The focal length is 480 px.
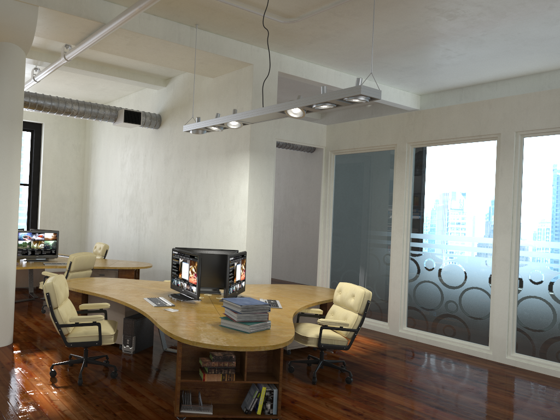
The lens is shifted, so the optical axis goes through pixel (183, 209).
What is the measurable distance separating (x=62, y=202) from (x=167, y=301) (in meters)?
8.47

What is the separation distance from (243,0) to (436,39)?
10.3 ft

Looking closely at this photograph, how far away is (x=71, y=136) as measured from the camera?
43.4ft

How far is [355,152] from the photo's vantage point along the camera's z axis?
8.21m

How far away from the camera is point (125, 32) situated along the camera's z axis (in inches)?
258

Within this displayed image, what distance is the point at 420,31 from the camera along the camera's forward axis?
6.84 m

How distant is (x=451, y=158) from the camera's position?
6876mm

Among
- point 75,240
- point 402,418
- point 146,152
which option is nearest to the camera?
point 402,418

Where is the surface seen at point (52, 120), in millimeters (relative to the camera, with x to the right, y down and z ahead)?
(-3479, -2401, 12944)

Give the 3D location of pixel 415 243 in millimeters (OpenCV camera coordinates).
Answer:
(3486, 497, 7279)

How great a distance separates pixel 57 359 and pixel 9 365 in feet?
1.78

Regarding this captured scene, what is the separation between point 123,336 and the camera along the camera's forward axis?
233 inches

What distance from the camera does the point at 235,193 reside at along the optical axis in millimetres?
7937

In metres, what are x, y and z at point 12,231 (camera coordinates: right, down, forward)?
(-2.11, 0.26, 6.01)

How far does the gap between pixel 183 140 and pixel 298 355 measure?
4.73 m

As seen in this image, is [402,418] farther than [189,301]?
No

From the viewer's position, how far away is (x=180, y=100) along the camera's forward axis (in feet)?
31.0

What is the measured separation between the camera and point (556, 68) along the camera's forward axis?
8.18 meters

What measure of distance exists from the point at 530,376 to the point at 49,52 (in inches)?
332

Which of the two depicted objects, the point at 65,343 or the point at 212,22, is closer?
the point at 65,343

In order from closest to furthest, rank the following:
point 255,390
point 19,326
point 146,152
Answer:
point 255,390, point 19,326, point 146,152

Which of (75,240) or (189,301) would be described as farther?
(75,240)

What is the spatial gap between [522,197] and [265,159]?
3.49m
